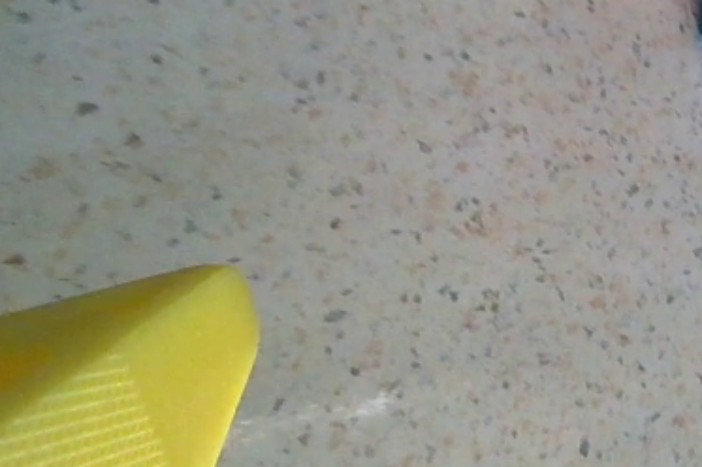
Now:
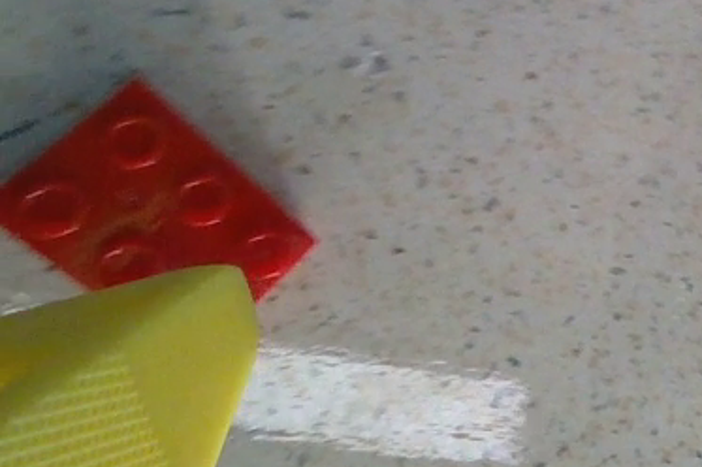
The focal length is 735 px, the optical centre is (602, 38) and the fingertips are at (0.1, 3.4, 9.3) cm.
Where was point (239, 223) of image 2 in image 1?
out of view
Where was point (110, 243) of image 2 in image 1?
out of view
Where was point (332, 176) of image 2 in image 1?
out of view
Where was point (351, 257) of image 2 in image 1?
out of view
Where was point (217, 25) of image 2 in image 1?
out of view
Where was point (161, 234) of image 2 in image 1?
out of view
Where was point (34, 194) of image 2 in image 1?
out of view
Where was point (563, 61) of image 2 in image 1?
[140, 71]
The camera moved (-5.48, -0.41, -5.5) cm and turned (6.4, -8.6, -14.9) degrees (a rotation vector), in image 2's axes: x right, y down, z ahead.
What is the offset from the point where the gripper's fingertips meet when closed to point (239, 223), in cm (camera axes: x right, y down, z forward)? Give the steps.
In image 1: out of view, so can't triangulate
Depth ~ 14.4 cm
Right of the camera = (x - centre x) * depth / focal length = (239 - 602) * 14.4 / 735 = -7.1 cm
Down from the camera = (y - centre y) * depth / focal length = (223 - 38) * 14.4 / 735 = 3.6 cm
Offset = (right, down, depth) - fingertips = (-7.1, 3.6, 14.4) - (0.1, 3.4, 9.3) = (-7.2, 0.2, 5.1) cm
Between the fingers? no
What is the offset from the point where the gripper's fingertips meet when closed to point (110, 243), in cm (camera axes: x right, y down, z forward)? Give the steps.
In image 1: out of view, so can't triangulate
Depth ~ 13.0 cm
Right of the camera = (x - centre x) * depth / focal length = (110 - 602) * 13.0 / 735 = -8.7 cm
Down from the camera = (y - centre y) * depth / focal length = (243 - 38) * 13.0 / 735 = 3.6 cm
Offset = (right, down, depth) - fingertips = (-8.7, 3.6, 13.0) - (0.1, 3.4, 9.3) = (-8.8, 0.2, 3.7) cm
Between the fingers? no
